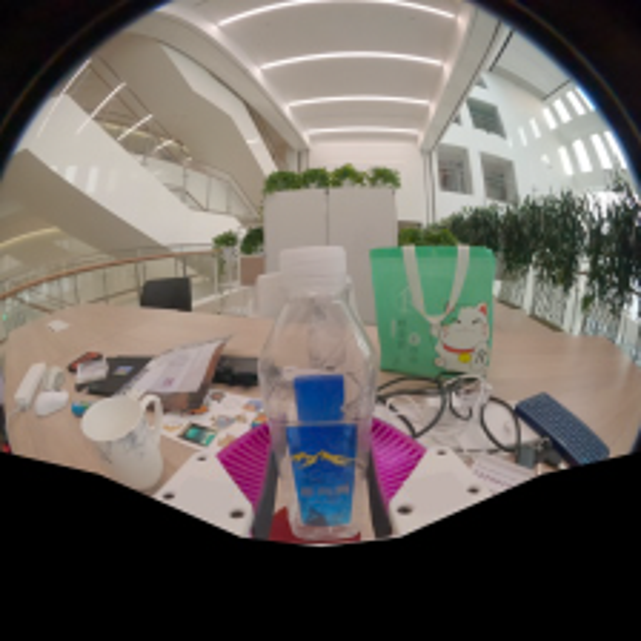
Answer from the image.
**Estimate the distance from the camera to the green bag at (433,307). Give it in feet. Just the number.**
1.4

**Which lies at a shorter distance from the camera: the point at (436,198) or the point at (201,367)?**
point at (201,367)

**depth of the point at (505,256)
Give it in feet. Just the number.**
8.8

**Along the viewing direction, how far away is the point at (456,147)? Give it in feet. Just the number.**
15.0

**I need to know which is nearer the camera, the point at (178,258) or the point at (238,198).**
point at (178,258)

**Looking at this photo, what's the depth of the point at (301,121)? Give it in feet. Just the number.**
16.9

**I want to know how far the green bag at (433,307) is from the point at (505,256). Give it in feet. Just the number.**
11.0

